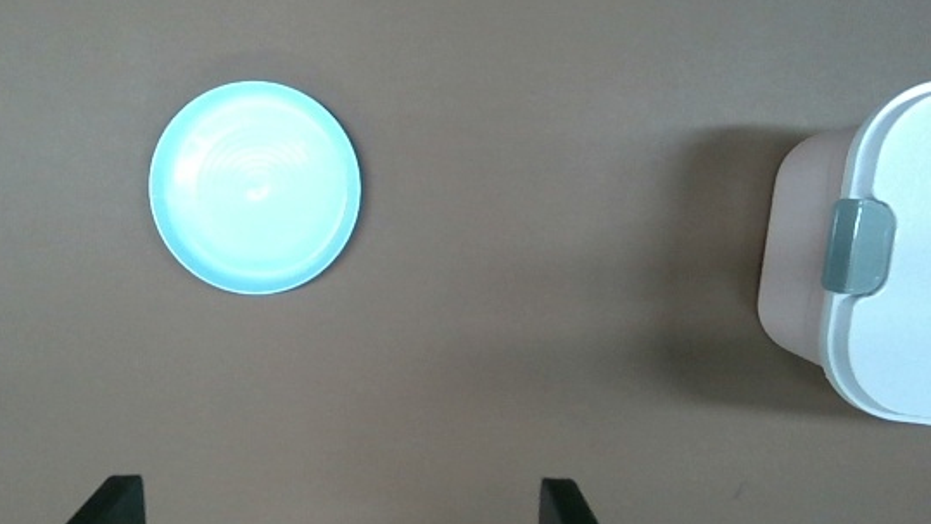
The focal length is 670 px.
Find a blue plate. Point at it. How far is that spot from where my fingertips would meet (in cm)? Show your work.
Where the fingertips would meet: at (341, 516), depth ≈ 16.4 cm
Blue plate: at (253, 178), depth ≈ 59.9 cm
Forward = object depth − fingertip depth = 59.9 − 16.4 = 43.5 cm
Right of the fingertips ≈ -10.6 cm
Down from the fingertips ≈ -13.8 cm
Straight-line distance = √(forward² + right² + down²) = √(43.5² + (-10.6)² + (-13.8)²) = 46.9 cm
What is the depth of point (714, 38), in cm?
59.1
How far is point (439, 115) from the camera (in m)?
0.598
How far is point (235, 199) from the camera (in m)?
0.601
